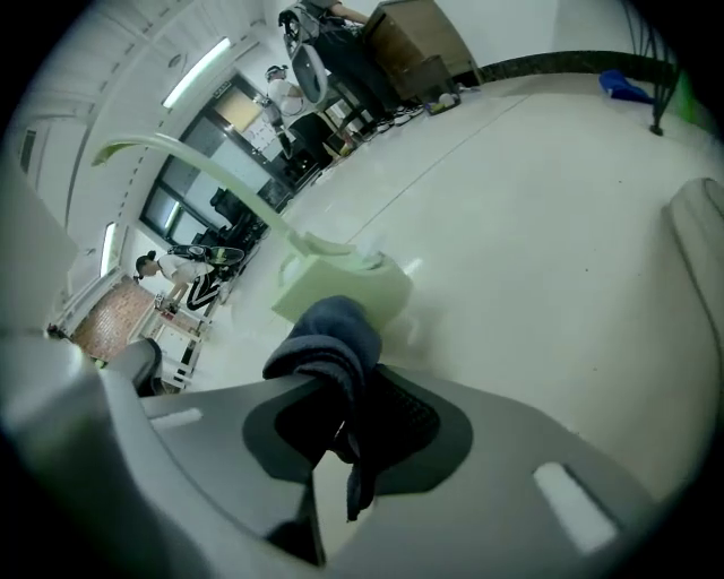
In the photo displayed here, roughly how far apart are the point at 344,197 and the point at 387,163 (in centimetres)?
19.2

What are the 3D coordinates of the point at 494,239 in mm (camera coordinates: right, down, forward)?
(142, -48, 155)

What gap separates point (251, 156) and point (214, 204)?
43.46 inches

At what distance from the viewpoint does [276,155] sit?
2.461m

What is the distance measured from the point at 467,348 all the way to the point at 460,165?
1.051ft

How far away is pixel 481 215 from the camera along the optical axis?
180 mm

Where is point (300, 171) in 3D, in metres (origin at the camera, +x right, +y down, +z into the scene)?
(-1.176, -2.117, 2.769)

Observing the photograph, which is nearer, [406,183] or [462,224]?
[462,224]

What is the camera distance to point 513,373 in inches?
3.63

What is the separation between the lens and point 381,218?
32.1cm

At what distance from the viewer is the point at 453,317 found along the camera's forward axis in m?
0.147

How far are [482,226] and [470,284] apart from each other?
0.080 m

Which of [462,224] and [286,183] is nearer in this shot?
[462,224]

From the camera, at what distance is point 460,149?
0.285m

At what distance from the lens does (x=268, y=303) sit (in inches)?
18.69

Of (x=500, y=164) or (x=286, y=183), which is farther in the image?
(x=286, y=183)

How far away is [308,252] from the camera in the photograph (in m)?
0.154
